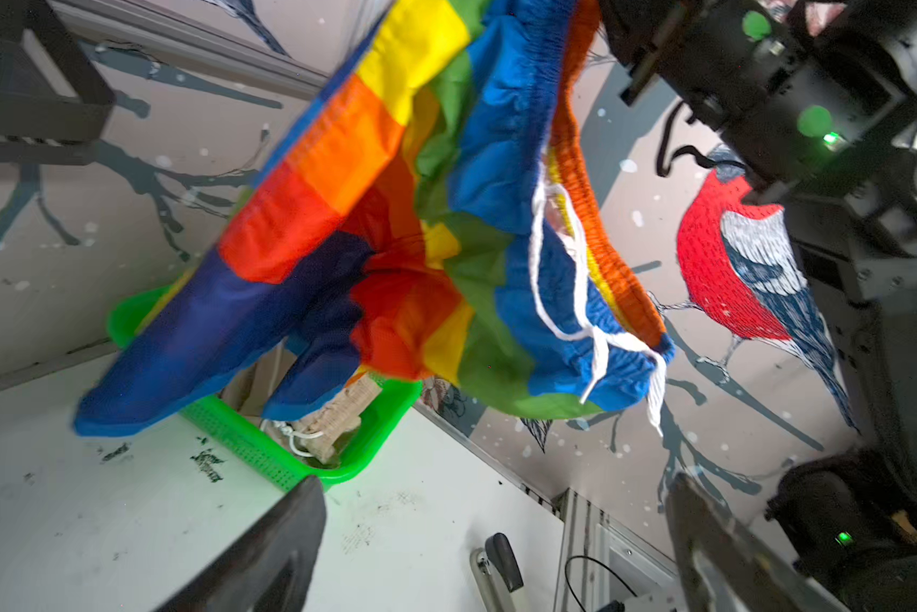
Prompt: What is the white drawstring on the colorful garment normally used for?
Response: Tightening the waistband

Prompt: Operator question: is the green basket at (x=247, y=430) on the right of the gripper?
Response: no

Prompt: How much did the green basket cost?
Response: I can't tell the basket's price from the photo.

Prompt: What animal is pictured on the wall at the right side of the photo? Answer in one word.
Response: Bird

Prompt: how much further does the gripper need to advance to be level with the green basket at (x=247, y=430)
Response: 0.242 meters

